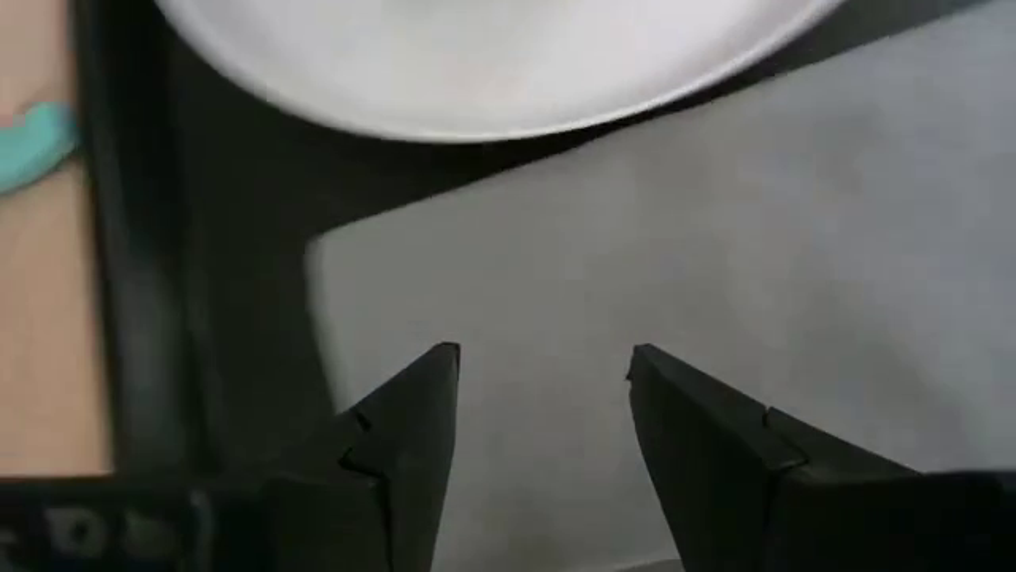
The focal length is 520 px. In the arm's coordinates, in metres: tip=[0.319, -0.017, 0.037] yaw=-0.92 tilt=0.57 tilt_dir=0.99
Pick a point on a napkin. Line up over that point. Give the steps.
Napkin: pixel (762, 239)
Going straight down, the gripper lands at: (571, 372)
Gap right in the image: about 0.050 m
Gap up in the image: about 0.035 m
Image right, in the arm's axes = (cos(yaw), sin(yaw)) = (cos(-0.92), sin(-0.92)) = (0.606, -0.796)
Image up, in the arm's axes = (-sin(yaw), cos(yaw)) = (0.796, 0.606)
Move = gap right * image right + gap up * image up = 0.050 * (0.606, -0.796) + 0.035 * (0.796, 0.606) = (0.058, -0.019) m
New position = tip + move = (0.319, -0.017) + (0.058, -0.019) = (0.377, -0.036) m
Distance to move = sqrt(0.058^2 + (-0.019)^2) = 0.061 m
Lined up before the move (within 0.02 m)? 0.061 >= 0.02, so no
